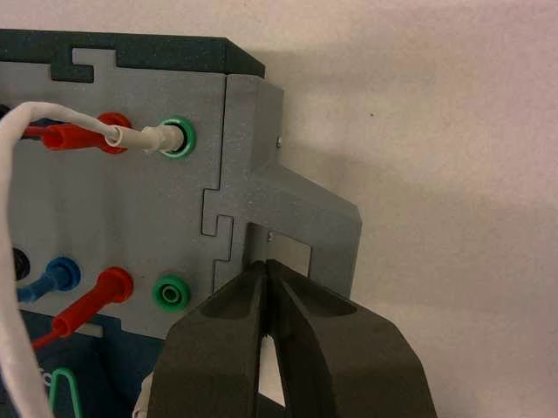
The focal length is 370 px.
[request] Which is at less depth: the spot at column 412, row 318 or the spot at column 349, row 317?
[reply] The spot at column 349, row 317 is nearer.
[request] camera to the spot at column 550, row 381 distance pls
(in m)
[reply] The camera is 0.175m from the spot at column 550, row 381.
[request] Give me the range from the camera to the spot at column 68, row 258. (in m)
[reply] 0.135m from the camera.
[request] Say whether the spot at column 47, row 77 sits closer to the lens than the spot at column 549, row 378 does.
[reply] yes
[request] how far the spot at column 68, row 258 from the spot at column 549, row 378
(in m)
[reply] The distance is about 0.211m.
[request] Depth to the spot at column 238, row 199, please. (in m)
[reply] Its depth is about 0.121m.
